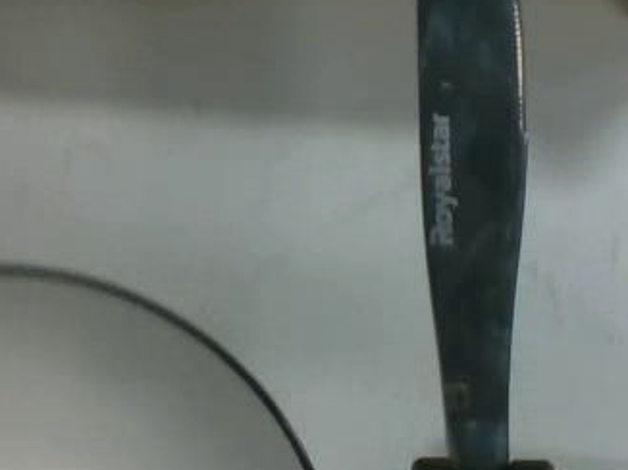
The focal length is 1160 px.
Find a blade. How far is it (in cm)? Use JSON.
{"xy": [472, 120], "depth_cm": 17.6}
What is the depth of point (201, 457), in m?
0.311
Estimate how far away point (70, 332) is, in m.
0.313
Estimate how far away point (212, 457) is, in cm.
31.0
